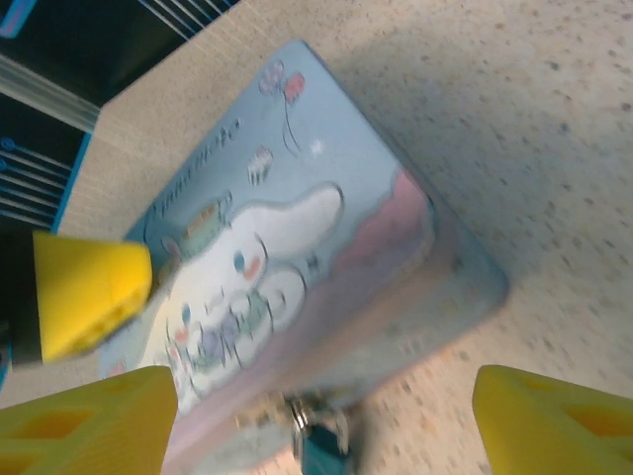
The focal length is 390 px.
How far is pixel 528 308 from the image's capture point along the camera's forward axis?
14.4cm

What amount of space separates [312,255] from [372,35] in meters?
0.199

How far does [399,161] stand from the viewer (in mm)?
108

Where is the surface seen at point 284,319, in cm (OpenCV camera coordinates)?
(-1.0, 2.4, 11.7)

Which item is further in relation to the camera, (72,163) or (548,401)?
(72,163)

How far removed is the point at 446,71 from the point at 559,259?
11.7cm

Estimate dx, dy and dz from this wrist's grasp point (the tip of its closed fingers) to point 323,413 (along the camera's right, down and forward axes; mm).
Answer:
(1, 33, 59)

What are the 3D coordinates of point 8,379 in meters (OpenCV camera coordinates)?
(-0.421, 0.188, 0.522)

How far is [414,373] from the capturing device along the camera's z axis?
0.164 metres

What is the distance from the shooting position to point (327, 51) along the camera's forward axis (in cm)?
28.0

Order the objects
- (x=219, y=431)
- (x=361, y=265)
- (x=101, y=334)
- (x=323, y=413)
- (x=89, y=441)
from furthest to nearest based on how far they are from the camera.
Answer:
(x=101, y=334) > (x=323, y=413) > (x=219, y=431) > (x=361, y=265) > (x=89, y=441)

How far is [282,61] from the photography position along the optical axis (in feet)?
0.541

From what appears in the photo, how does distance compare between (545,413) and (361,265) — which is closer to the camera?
(545,413)

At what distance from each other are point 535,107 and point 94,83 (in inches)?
27.40

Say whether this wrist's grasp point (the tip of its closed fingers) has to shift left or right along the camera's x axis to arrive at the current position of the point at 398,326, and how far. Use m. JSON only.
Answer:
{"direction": "right", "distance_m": 0.024}

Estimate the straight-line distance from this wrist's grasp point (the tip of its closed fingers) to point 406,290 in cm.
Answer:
3.3

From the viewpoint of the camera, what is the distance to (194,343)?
14.3 centimetres

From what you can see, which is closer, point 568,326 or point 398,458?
point 568,326

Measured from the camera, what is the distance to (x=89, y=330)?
0.163 meters

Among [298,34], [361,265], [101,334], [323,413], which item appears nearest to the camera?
[361,265]

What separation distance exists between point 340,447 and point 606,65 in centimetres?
18.6

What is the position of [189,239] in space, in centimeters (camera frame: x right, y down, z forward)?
(-5.6, -0.1, 16.9)

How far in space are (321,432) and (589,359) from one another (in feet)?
0.325

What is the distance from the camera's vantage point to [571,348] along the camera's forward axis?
0.431ft

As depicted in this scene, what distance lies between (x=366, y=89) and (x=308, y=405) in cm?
18.6

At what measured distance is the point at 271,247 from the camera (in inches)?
5.17

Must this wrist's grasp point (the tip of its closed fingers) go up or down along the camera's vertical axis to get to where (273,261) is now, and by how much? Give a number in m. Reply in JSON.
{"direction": "up", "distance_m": 0.028}
